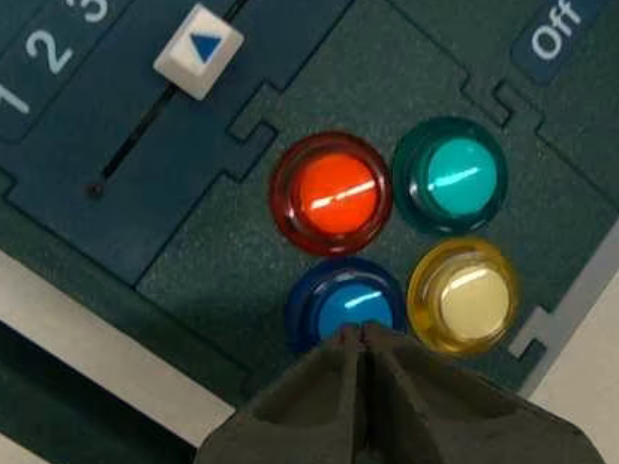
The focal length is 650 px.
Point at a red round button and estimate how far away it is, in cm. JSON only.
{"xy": [331, 201], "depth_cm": 17.0}
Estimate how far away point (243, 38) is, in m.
0.171
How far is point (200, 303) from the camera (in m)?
0.174
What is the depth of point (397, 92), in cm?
18.2
